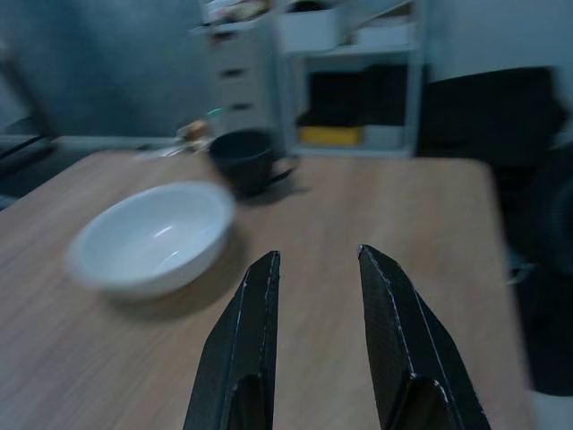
Q: Judging by depth only, is the point at [83, 405] nearer to the viewer than the point at [225, 359]? (Y/N)
A: N.
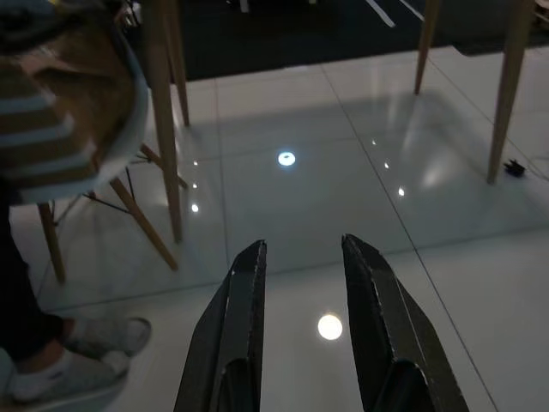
Q: Judging by depth only, is the point at [218, 229] nearer to the viewer than the point at [123, 110]? (Y/N)
A: N.
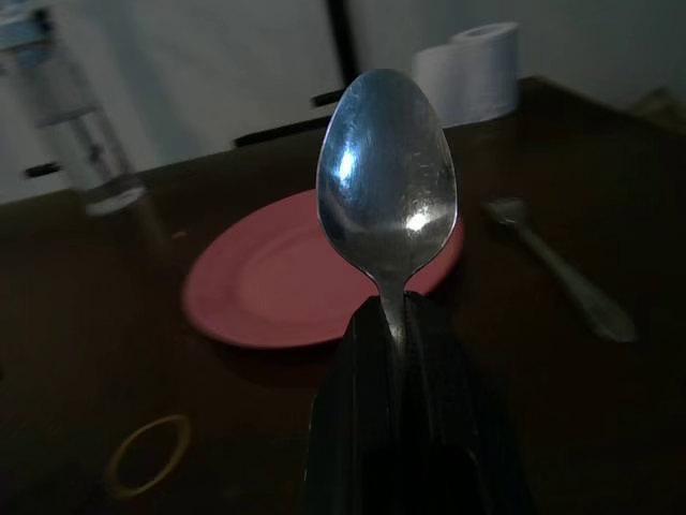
Q: Judging by depth only, is the point at [375, 224] nearer to the viewer than the point at [219, 313]? (Y/N)
A: Y.
